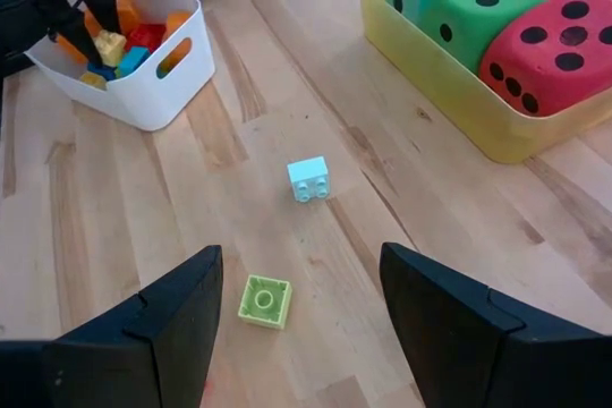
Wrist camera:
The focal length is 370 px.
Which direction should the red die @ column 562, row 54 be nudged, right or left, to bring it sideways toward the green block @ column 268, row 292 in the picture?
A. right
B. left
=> B. left
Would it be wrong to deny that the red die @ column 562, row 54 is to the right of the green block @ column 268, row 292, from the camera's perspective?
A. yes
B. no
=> A. yes
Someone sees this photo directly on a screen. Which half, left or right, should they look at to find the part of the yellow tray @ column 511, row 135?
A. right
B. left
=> A. right
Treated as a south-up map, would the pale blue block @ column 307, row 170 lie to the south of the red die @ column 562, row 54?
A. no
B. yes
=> A. no
